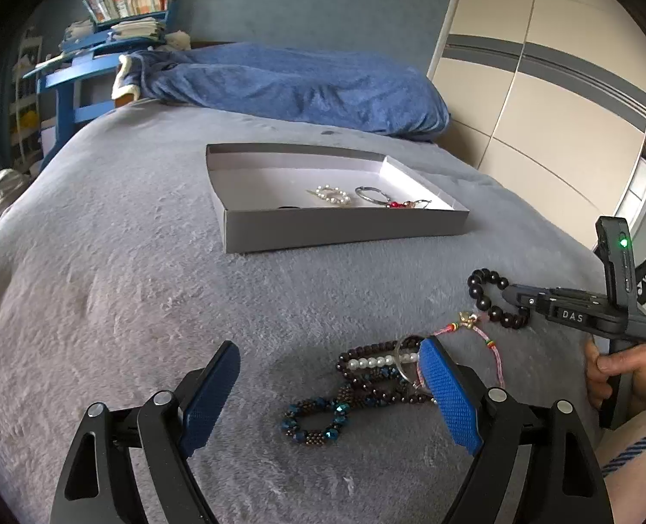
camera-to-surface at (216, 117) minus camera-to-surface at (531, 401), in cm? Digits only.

49.3

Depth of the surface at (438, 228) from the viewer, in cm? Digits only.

28.7

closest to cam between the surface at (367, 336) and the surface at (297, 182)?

surface at (367, 336)

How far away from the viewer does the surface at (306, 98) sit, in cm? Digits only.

86.8

